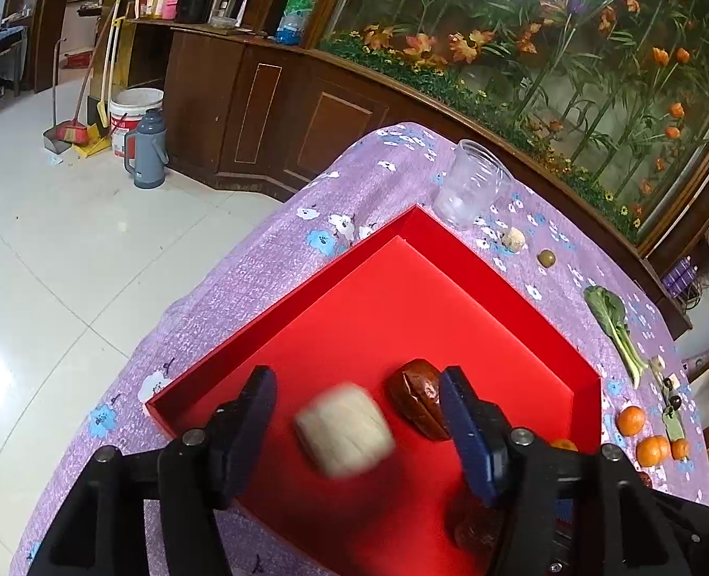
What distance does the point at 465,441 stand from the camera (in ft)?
0.275

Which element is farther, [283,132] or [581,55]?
[283,132]

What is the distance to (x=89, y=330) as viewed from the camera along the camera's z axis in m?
0.780

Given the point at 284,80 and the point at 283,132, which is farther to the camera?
the point at 283,132

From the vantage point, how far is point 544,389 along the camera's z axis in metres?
0.232

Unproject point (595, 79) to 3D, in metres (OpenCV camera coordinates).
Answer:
(0.983, -0.855, 0.844)

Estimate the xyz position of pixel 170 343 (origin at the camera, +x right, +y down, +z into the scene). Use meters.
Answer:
(-0.096, 0.029, 0.150)

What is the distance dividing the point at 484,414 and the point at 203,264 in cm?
121.2

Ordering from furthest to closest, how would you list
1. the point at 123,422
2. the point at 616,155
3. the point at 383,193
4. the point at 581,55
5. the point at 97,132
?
the point at 97,132 → the point at 616,155 → the point at 581,55 → the point at 383,193 → the point at 123,422

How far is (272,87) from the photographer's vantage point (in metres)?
1.143

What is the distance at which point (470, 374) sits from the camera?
0.208m

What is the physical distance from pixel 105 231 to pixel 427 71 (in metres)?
1.444

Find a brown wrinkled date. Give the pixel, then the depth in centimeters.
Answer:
(419, 397), 15.1 centimeters

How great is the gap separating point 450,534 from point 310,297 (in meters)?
0.152

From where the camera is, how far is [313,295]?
0.179 metres

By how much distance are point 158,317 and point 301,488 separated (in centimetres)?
101.3

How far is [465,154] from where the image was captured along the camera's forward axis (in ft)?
0.996

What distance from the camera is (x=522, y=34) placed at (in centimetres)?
82.9

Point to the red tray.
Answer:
[275,324]
